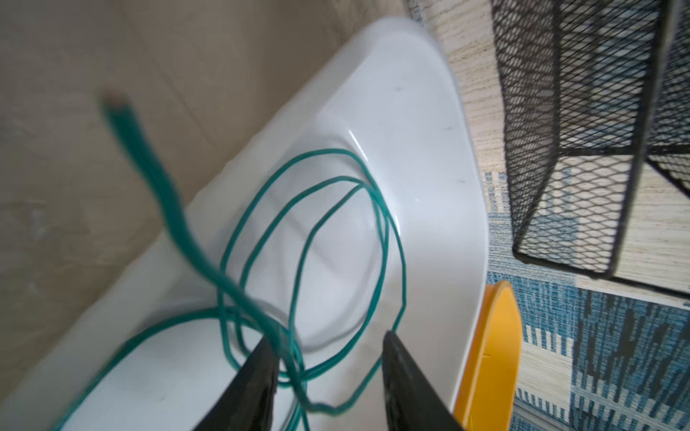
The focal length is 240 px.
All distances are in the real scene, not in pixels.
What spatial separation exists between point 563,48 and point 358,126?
171 mm

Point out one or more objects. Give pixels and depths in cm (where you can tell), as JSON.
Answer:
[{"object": "white bin", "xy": [429, 111], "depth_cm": 11.6}, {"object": "teal cable", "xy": [404, 268]}]

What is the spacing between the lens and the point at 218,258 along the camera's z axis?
0.105 meters

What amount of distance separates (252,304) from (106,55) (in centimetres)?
10.2

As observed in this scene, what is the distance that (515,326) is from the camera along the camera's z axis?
25.5cm

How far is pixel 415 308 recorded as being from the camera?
17.4 cm

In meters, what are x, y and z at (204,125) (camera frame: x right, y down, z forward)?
(-0.052, -0.031, 0.098)

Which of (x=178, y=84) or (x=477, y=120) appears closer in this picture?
(x=178, y=84)

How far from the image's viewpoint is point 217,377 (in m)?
0.109

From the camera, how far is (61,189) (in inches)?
2.90

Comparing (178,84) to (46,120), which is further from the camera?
(178,84)

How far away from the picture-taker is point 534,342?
18.58 inches

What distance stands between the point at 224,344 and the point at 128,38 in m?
0.117

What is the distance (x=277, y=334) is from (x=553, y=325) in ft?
1.695

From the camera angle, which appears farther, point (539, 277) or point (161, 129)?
point (539, 277)

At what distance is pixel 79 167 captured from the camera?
0.250 feet

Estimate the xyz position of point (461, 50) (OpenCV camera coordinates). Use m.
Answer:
(0.121, -0.137, 0.224)

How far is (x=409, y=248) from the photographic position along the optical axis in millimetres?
181
